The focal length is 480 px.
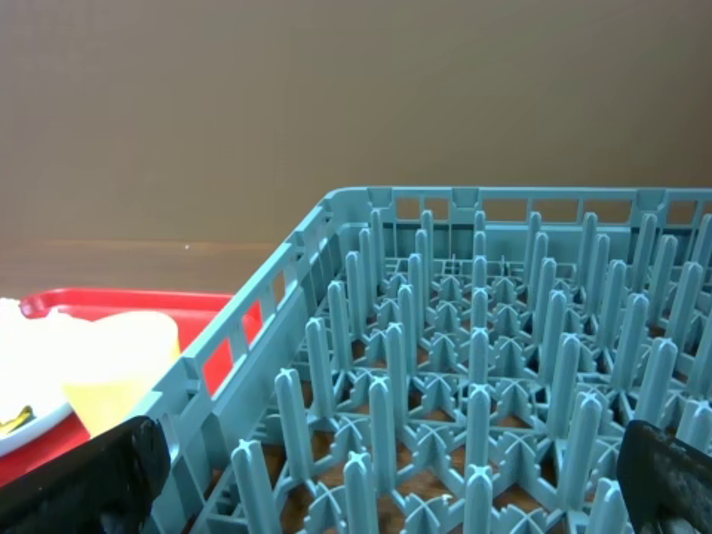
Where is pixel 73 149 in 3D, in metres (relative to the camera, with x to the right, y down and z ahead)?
(-0.391, -0.164, 0.691)

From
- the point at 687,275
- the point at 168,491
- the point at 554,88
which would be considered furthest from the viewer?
the point at 554,88

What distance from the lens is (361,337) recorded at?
1.409 feet

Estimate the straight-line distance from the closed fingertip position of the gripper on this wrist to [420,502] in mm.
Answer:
208

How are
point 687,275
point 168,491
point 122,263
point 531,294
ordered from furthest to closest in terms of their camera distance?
point 122,263 → point 531,294 → point 687,275 → point 168,491

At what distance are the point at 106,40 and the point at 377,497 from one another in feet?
2.059

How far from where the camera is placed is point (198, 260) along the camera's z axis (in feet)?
2.116

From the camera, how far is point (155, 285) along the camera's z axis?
0.592 m

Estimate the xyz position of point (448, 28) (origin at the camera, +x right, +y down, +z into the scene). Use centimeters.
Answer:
(10.4, -26.5, 52.7)

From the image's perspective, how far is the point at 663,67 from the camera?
0.496 meters

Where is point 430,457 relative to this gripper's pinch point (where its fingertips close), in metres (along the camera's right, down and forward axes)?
(0.042, 0.089, 0.214)

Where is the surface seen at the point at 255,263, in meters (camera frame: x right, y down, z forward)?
(-0.126, -0.005, 0.625)

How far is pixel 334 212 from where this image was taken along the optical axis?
0.524 metres

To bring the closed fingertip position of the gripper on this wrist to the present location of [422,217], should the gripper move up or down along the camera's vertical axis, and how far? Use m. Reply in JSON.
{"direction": "up", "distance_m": 0.089}

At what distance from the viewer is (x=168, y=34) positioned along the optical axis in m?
0.599

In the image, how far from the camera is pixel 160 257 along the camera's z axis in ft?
2.183

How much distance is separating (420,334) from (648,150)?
1.169 feet

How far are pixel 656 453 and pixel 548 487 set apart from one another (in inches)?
8.94

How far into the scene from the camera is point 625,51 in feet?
1.631

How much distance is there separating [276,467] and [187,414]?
82 mm

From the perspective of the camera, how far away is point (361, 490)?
23.4 cm

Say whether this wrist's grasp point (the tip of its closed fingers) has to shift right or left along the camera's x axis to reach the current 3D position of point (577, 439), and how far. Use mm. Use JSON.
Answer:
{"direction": "right", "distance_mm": 115}

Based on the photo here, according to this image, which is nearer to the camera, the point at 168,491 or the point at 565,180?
the point at 168,491

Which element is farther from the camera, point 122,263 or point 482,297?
point 122,263

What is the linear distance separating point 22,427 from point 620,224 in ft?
1.787

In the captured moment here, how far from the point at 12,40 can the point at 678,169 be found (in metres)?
0.846

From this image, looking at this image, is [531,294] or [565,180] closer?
[531,294]
